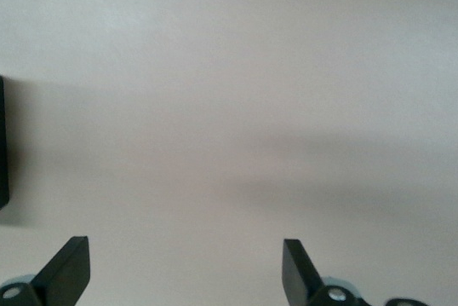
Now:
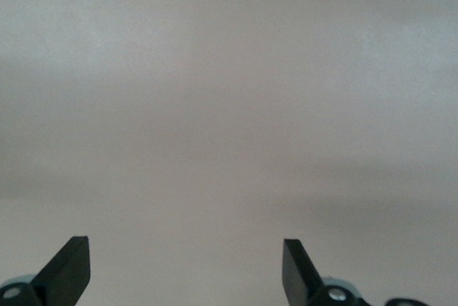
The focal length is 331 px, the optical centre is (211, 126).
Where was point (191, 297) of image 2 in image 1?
out of view
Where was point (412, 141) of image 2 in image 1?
out of view
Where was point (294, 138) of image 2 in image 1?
[409, 183]
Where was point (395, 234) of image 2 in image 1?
out of view
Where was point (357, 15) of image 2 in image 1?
out of view
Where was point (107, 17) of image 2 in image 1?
[201, 36]
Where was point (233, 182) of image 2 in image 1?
[333, 228]
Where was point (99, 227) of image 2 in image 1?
[176, 268]
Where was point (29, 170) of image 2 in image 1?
[101, 203]
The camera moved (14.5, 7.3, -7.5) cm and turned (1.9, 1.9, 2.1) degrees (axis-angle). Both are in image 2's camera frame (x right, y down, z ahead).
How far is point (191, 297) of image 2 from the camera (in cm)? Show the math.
In image 1: out of view, so can't triangulate
Depth by eye ≈ 63.8 cm
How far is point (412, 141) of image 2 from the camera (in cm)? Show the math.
In image 1: out of view, so can't triangulate
Depth by eye ≈ 58.3 cm
